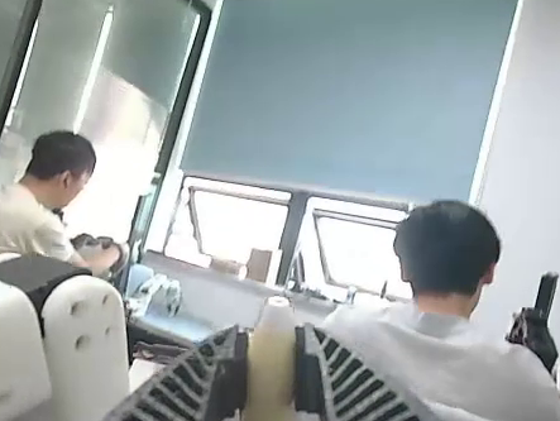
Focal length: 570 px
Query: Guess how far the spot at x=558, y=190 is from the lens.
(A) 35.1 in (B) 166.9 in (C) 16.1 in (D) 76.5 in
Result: D
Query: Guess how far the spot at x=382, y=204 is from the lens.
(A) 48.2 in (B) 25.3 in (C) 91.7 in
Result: C
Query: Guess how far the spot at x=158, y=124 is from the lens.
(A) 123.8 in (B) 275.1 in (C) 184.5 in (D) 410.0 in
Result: A
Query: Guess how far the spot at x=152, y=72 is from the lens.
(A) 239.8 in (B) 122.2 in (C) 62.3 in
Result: B
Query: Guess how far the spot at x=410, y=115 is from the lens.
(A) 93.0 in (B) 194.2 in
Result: A
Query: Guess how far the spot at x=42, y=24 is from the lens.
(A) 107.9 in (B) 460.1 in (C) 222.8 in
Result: A
